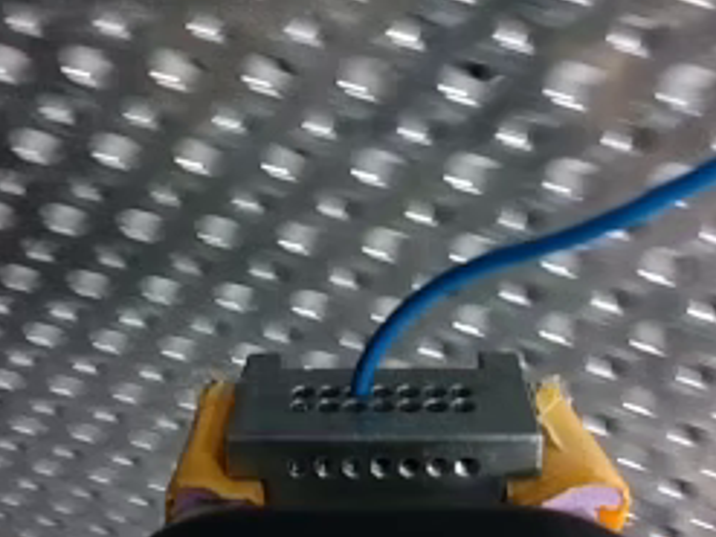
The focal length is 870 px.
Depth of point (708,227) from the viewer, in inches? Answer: About 7 inches.
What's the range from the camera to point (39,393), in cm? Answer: About 26 centimeters.
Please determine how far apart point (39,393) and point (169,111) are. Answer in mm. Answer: About 116 millimeters.
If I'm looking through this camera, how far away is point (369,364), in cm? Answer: About 12 centimeters.
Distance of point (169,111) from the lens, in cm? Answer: About 19 centimeters.
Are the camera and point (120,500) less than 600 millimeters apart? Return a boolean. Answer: True
